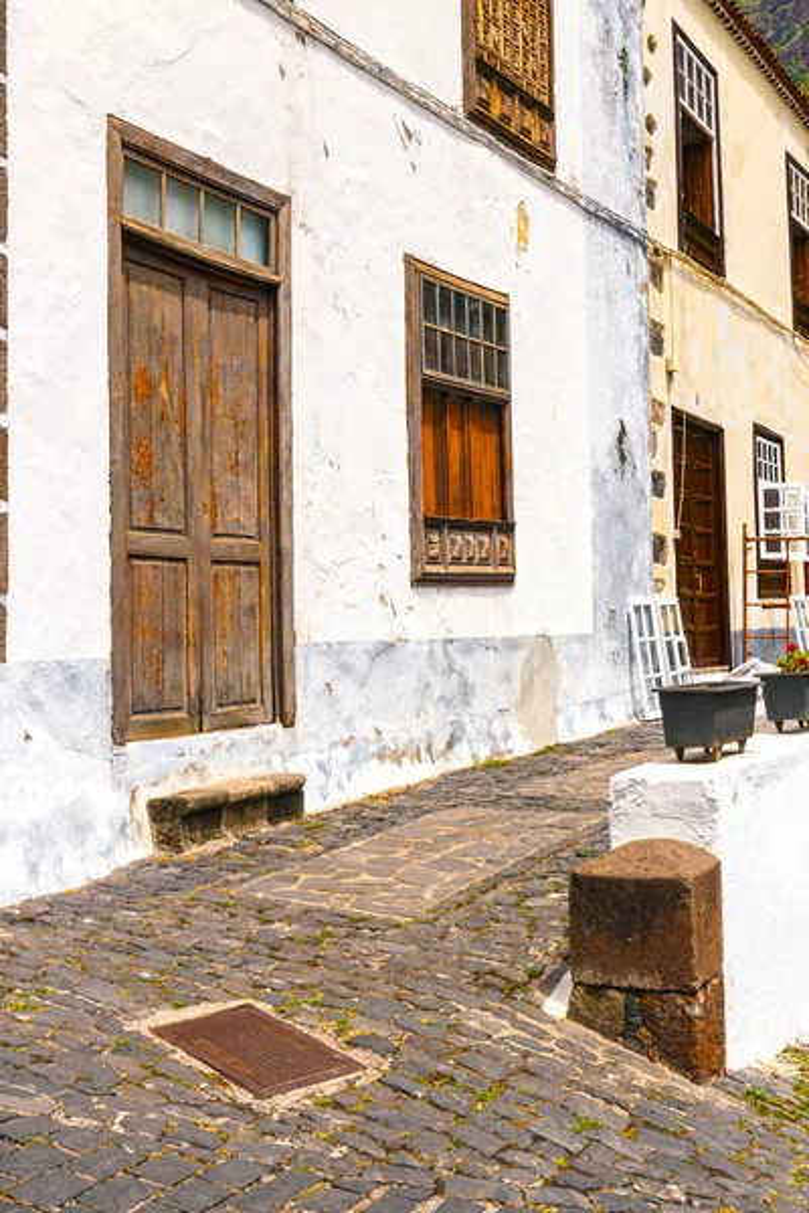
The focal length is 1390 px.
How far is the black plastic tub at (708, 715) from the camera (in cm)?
495.3
